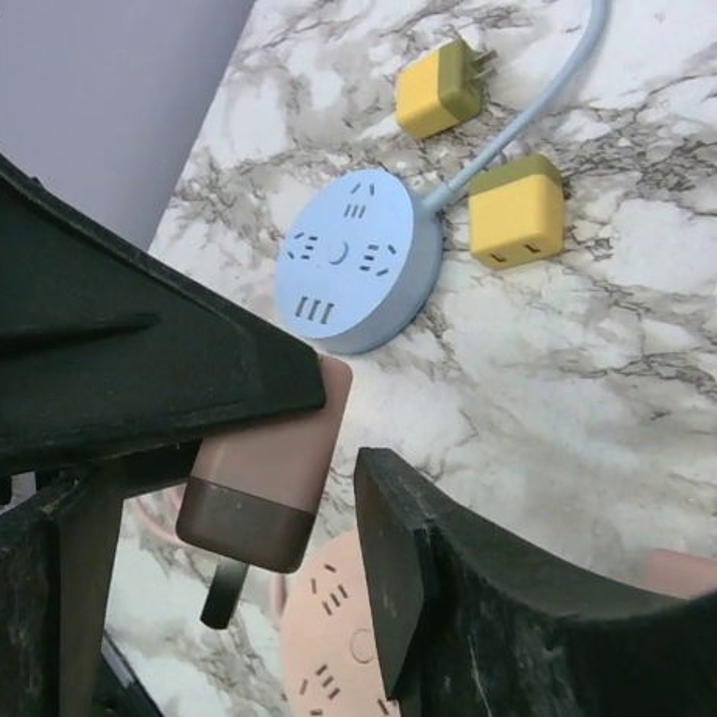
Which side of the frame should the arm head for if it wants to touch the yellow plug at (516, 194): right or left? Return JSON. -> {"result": "right"}
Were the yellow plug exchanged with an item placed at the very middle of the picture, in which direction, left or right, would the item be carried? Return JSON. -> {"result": "right"}
